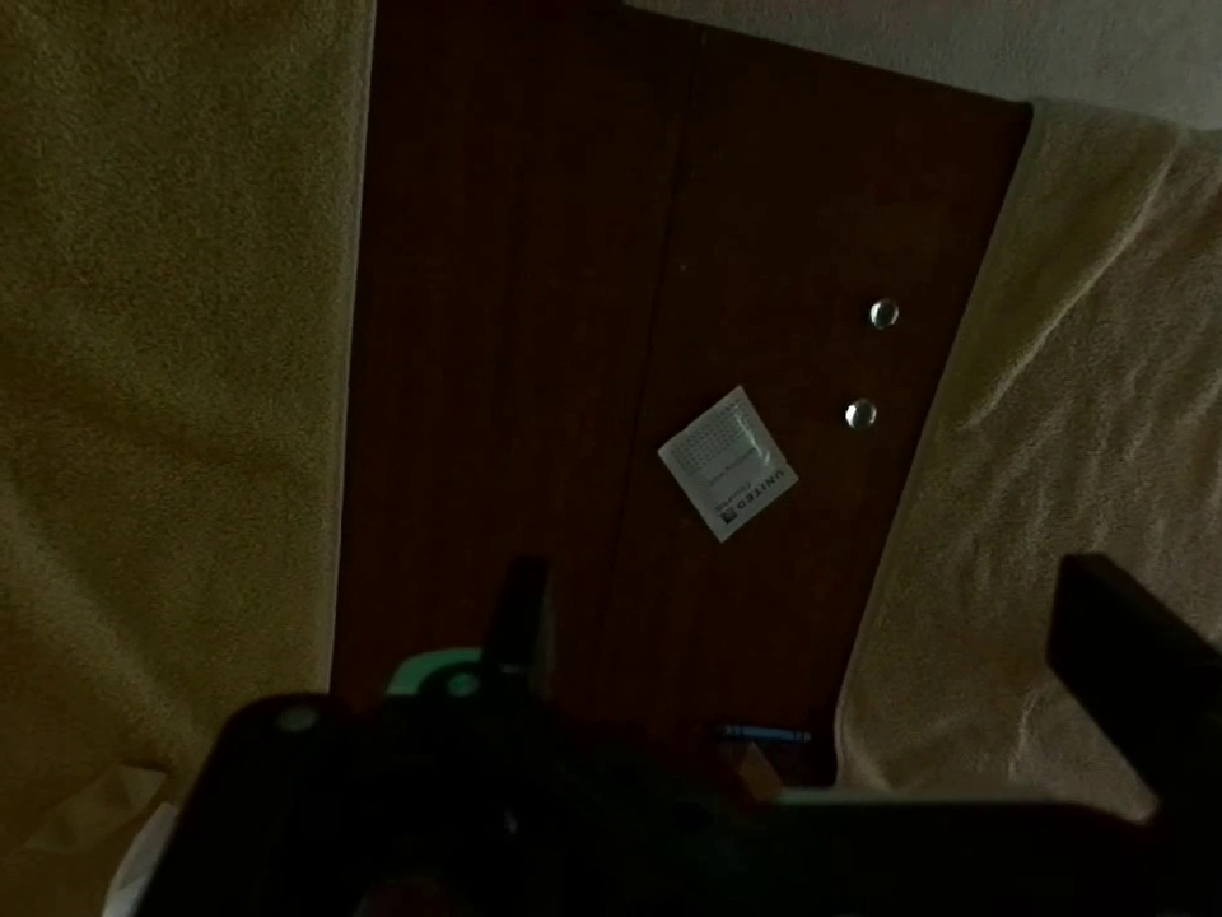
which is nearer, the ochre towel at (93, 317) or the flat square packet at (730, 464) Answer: ochre towel
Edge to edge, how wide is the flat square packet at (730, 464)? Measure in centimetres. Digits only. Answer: 6.3
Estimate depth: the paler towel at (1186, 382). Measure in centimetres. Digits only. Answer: 67.4
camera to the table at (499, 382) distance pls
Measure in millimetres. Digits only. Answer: 501
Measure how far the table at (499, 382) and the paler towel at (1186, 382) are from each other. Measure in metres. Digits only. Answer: 0.502
